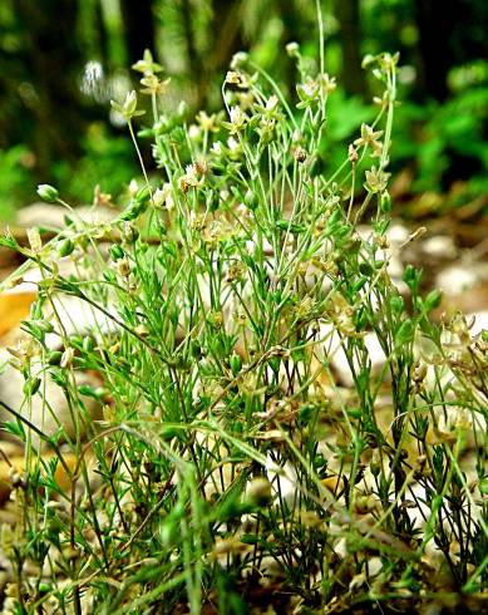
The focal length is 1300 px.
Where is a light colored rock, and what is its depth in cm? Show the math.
Position in the image: (59, 215)
Opposite edges: (16, 216), (117, 212)
Span in pixels = √((117 - 16)² + (216 - 212)²) = 101 px
True span ≈ 4.0 cm
Distance from the camera = focal length · true span / span in pixels = 1300 · 4.0 / 101 = 51.5 cm
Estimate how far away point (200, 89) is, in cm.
67.3
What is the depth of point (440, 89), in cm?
64.9
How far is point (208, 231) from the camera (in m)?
0.28
